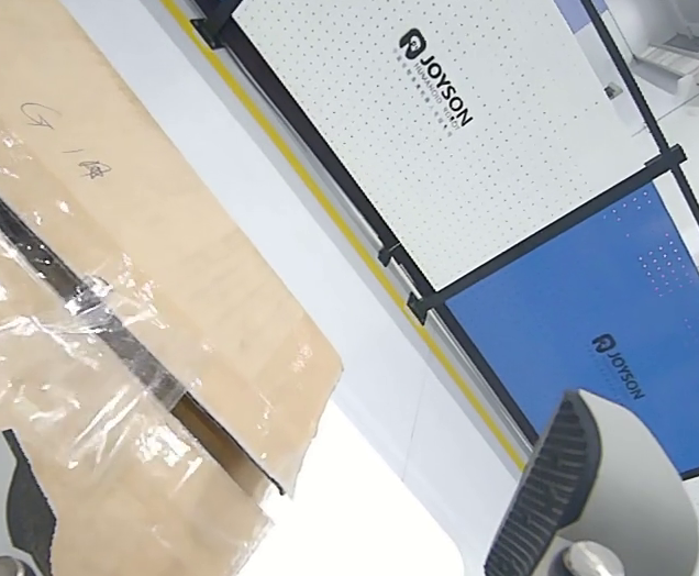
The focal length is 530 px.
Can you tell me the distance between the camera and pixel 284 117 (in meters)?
2.444

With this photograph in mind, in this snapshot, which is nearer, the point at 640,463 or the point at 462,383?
the point at 640,463

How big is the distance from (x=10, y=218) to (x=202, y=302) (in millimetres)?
70

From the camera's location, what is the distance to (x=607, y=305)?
239.8cm

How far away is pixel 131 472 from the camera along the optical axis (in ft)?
0.469

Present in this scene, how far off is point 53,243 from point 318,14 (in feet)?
7.719

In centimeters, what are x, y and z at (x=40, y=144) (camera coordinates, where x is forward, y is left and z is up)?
(17.8, 10.4, 4.8)

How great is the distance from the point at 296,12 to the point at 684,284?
1939mm

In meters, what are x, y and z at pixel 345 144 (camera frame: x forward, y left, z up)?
(2.430, 0.025, 0.601)

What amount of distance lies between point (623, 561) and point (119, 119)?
0.749ft

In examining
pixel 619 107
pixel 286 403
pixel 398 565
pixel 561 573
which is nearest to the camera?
pixel 561 573

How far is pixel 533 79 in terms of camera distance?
7.052 feet

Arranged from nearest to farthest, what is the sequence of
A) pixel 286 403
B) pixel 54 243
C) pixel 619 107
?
pixel 54 243, pixel 286 403, pixel 619 107

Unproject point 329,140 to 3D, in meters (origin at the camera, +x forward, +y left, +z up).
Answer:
(2.441, 0.098, 0.624)

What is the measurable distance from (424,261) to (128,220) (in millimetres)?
2388

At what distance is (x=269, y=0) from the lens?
7.508 ft

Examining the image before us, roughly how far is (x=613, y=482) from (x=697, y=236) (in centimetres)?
252.9

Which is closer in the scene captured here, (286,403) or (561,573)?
(561,573)

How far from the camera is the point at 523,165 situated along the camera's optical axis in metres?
2.273

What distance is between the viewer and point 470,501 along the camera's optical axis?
198.8 centimetres

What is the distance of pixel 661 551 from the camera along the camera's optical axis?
2.97 inches

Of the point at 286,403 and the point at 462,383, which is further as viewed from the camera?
the point at 462,383

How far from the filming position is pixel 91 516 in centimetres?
12.8
